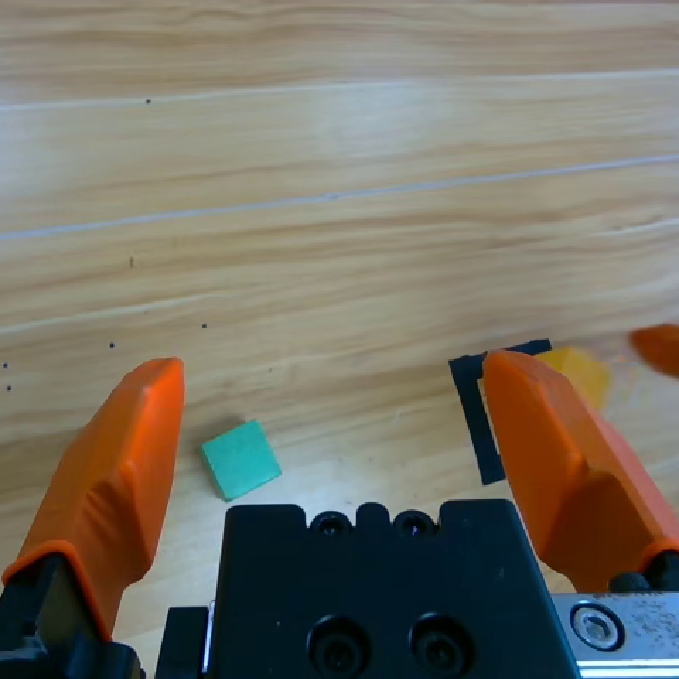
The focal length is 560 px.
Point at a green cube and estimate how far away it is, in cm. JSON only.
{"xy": [239, 459], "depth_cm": 36.1}
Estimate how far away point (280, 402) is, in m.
0.415
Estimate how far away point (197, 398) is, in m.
0.400
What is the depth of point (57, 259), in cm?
39.5
